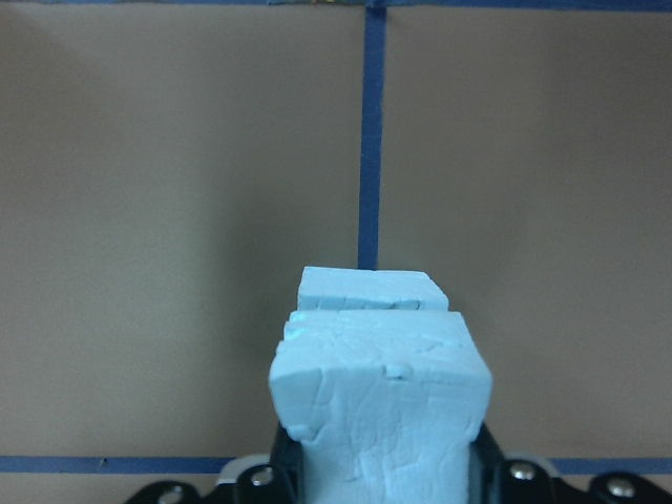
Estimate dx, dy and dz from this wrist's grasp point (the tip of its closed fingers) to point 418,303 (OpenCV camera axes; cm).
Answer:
(2.1, -3.7, 4.2)

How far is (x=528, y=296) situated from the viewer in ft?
0.800

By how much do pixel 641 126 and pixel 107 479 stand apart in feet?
1.066

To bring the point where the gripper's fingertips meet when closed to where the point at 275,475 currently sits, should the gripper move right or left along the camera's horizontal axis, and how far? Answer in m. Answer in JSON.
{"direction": "left", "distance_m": 0.026}

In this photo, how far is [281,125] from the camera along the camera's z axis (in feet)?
0.760

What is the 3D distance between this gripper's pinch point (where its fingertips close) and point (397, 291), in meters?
0.065

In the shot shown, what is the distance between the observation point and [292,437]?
0.433ft

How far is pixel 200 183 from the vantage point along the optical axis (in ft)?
0.775

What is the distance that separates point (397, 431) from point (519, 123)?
163 mm

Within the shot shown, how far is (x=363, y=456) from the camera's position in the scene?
0.403ft

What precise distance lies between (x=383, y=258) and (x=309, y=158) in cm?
6.1

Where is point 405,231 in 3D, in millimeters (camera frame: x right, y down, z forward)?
(33, -11, 239)

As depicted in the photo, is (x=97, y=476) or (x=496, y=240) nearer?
(x=496, y=240)

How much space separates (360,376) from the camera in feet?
0.427

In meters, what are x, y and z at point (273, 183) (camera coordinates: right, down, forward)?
(-0.032, -0.034, 0.236)

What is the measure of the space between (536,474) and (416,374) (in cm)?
3.6

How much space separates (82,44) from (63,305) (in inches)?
4.99

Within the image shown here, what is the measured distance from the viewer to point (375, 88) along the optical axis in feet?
0.750

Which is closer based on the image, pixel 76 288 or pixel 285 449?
pixel 285 449

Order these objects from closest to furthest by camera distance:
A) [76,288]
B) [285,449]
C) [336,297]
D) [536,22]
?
[285,449] < [336,297] < [536,22] < [76,288]

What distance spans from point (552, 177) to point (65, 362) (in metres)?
0.261

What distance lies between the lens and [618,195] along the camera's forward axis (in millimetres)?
236

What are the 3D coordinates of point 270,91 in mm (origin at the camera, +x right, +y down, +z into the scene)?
(-32, -76, 229)

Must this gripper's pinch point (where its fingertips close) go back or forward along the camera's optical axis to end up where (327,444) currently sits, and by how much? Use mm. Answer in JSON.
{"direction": "back", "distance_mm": 28}

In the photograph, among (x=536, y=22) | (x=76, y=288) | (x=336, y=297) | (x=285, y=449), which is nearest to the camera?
(x=285, y=449)

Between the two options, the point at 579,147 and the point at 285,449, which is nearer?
the point at 285,449

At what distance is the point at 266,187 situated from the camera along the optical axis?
0.236 metres
